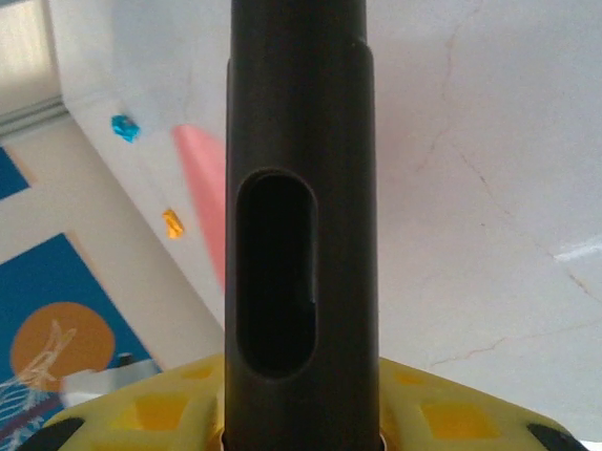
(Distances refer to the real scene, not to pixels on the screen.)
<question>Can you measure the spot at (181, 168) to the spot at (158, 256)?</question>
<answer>Roughly 36 centimetres in a straight line.</answer>
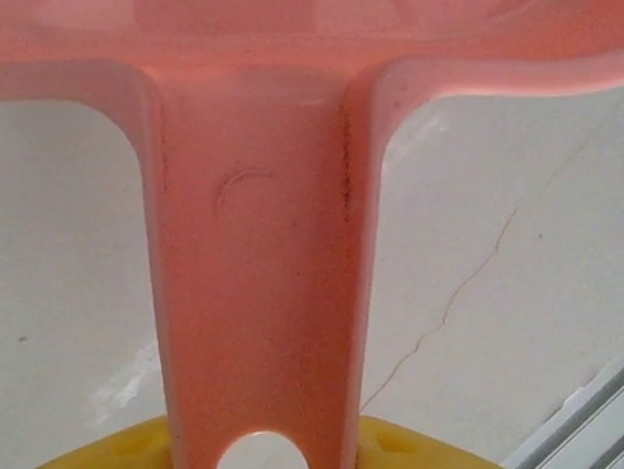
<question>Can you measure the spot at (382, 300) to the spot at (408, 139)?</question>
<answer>Roughly 5 centimetres in a straight line.</answer>
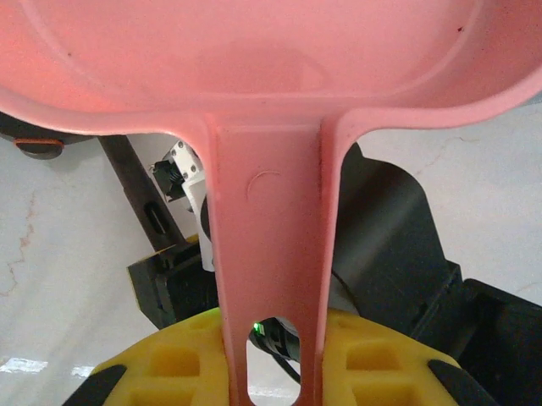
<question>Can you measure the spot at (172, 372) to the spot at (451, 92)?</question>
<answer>Roughly 9 centimetres in a straight line.</answer>
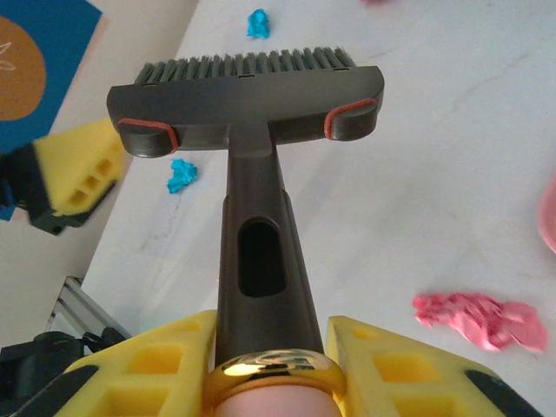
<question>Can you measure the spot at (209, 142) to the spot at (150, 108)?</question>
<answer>Roughly 3 centimetres in a straight line.</answer>
